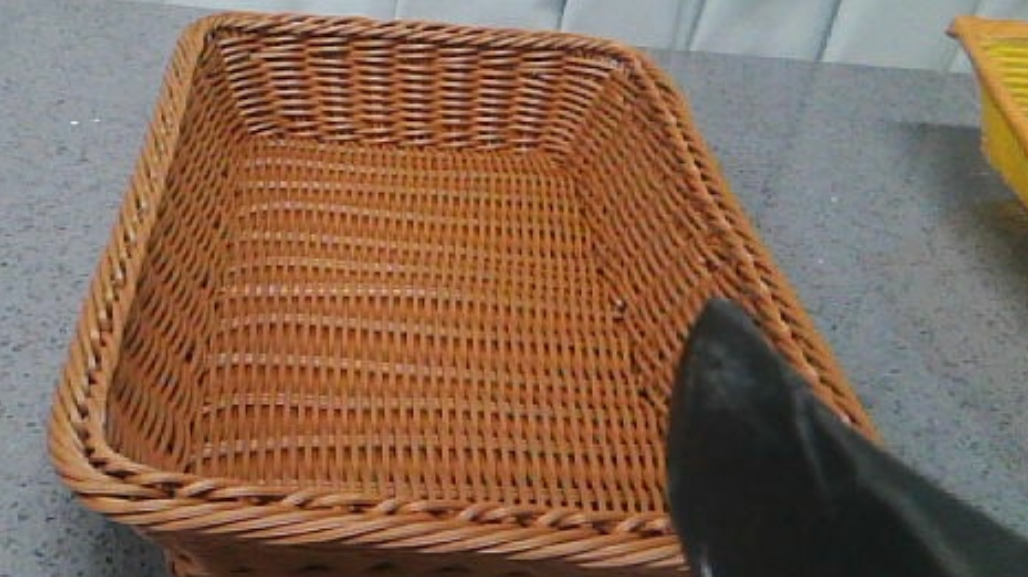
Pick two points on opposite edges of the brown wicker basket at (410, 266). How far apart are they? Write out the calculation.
Actual span ≈ 24.0 cm
Edges: (90, 298), (804, 315)
Span in the image = √((804 - 90)² + (315 - 298)²) = 714 px
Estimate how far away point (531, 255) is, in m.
0.49
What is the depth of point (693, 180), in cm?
45.2
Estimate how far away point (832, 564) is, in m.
0.08
